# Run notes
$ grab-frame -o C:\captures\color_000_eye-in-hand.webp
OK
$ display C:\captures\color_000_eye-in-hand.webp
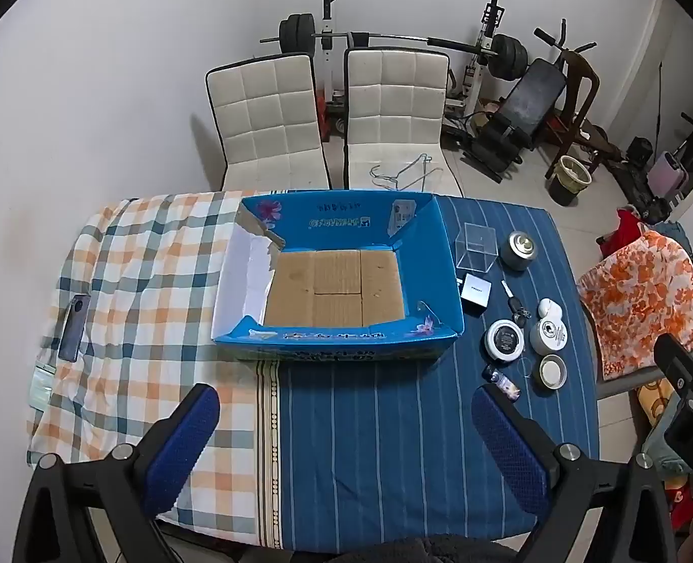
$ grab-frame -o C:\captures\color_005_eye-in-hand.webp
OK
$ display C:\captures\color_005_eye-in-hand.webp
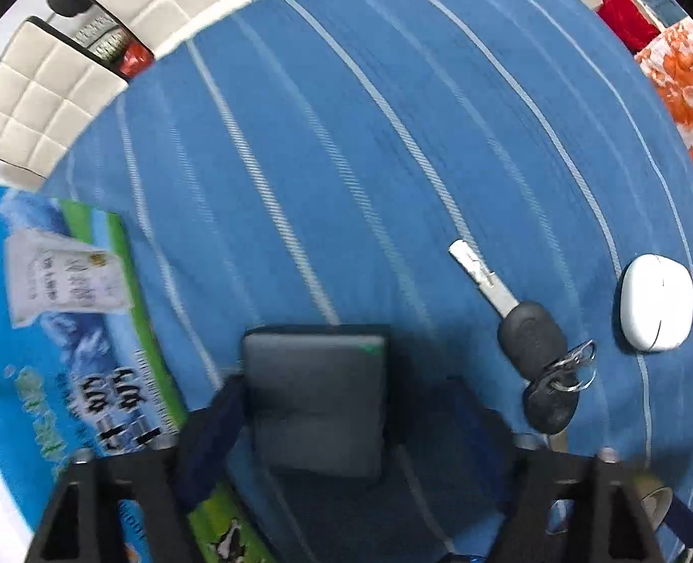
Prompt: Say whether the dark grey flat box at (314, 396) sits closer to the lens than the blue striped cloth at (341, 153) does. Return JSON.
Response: {"result": true}

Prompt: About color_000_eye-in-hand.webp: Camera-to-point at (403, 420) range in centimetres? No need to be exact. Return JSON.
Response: {"result_cm": 44}

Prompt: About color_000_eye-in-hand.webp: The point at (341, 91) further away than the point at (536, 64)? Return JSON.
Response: {"result": true}

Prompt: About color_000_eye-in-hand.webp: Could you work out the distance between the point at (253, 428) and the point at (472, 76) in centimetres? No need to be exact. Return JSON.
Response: {"result_cm": 232}

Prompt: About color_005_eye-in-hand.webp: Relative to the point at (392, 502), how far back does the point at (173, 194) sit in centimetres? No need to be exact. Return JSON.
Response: {"result_cm": 2}

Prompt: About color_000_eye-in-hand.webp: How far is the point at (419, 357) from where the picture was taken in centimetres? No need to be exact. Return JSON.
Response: {"result_cm": 47}

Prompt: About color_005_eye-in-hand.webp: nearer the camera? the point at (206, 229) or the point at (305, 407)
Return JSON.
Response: {"result": "point at (305, 407)"}

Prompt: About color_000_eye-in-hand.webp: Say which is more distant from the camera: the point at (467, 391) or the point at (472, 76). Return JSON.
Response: {"result": "point at (472, 76)"}

